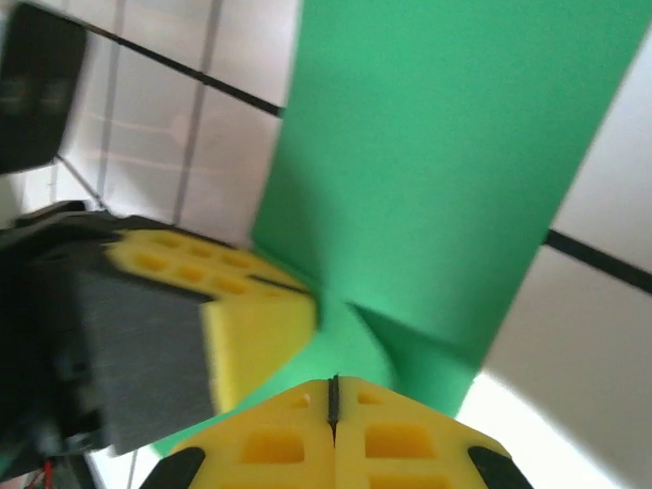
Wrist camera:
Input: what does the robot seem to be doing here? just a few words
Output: folding or bending a green sheet
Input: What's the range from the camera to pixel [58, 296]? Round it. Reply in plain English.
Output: About 4 inches.
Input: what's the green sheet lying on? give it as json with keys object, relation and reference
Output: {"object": "green sheet", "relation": "on", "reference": "white surface with dark lines"}
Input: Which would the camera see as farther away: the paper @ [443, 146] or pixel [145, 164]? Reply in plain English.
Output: Pixel [145, 164] is deeper.
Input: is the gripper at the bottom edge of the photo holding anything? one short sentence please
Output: no, its yellow fingers look closed with nothing visible between them.
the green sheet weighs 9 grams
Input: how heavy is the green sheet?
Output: 9 grams
